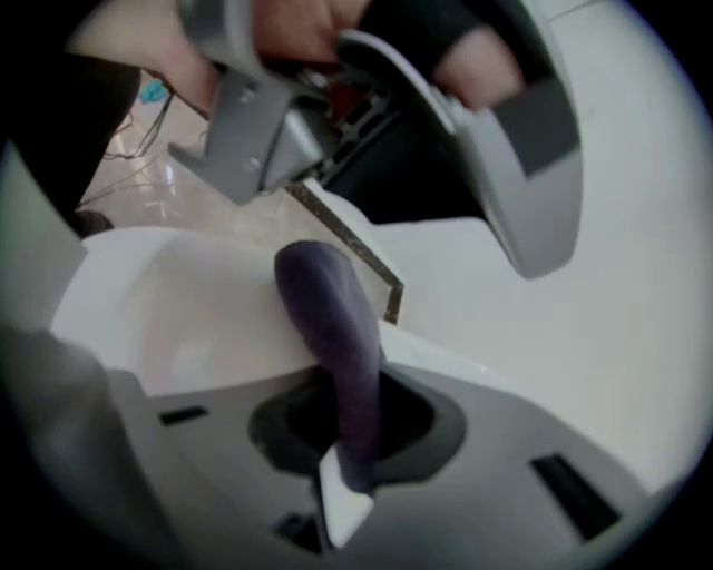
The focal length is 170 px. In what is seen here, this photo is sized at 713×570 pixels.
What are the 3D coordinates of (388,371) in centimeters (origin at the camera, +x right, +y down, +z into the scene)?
(1.3, 3.9, 7.0)

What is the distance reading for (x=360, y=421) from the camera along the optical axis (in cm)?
6.4

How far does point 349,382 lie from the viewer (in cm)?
6.7

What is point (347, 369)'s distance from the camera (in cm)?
6.8

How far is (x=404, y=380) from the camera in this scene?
60 millimetres

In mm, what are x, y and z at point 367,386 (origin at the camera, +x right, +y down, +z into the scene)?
(4, 46, 67)

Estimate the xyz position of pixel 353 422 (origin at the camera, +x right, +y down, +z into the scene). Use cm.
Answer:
(-0.2, 6.4, 6.4)

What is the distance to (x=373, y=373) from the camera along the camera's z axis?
7.0 centimetres

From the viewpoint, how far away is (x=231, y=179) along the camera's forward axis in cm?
6.6

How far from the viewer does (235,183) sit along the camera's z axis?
6.7 centimetres

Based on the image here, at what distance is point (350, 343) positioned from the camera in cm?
7.0

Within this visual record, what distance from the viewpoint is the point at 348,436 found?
64 millimetres
